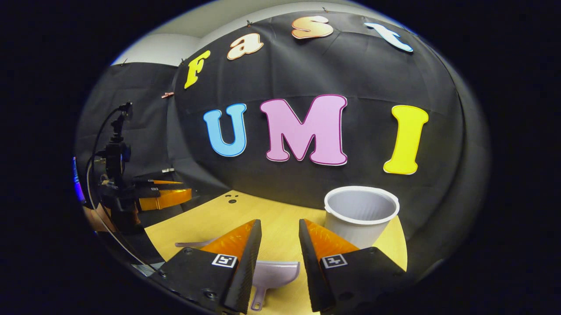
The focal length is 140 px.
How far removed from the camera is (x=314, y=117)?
0.499m

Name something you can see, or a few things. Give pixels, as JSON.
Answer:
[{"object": "dustpan", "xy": [275, 273]}]

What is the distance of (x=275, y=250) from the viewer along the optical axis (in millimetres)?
418

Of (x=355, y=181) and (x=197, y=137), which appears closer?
(x=355, y=181)

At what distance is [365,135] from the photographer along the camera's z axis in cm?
44.6

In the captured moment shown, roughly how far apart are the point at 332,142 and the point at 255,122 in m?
0.360

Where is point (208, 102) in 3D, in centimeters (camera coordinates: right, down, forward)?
(-43.5, -39.9, 69.2)

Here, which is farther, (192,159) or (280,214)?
(192,159)

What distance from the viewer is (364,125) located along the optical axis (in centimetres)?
43.1

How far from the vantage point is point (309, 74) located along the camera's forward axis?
429 mm

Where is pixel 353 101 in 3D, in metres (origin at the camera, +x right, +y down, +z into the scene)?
(0.259, -0.241, 0.411)

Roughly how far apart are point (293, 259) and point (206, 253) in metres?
0.442

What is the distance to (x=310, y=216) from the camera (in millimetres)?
635

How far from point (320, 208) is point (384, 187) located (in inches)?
13.69

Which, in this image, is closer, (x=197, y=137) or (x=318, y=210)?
(x=318, y=210)

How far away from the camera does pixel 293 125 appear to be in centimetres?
54.9

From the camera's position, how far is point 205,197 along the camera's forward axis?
2.991 feet

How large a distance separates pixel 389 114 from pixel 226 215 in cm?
92.0
